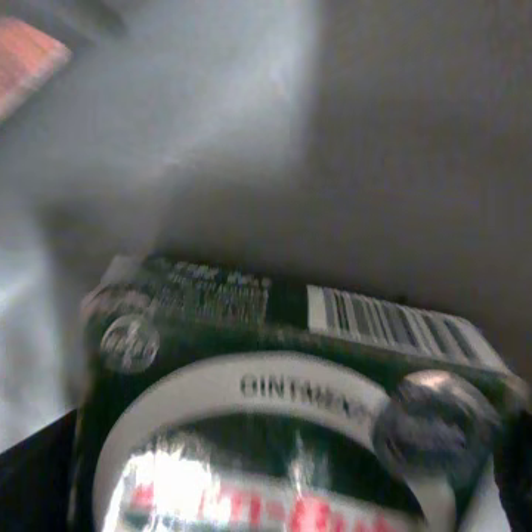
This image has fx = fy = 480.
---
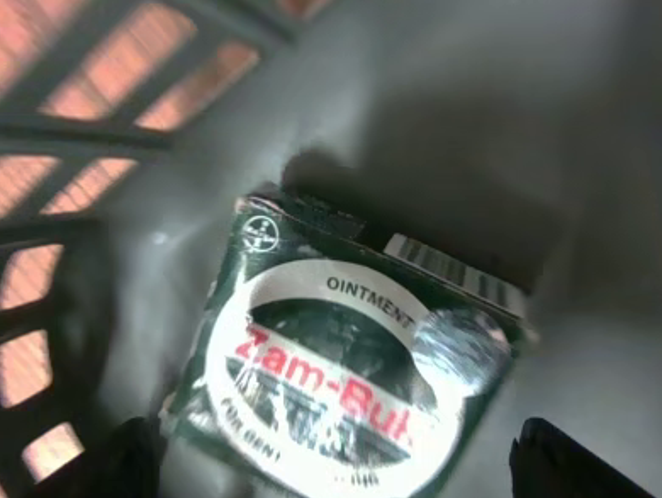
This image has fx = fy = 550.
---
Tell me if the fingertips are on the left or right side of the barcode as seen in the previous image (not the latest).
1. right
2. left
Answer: 2
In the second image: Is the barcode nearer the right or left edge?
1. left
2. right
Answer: 2
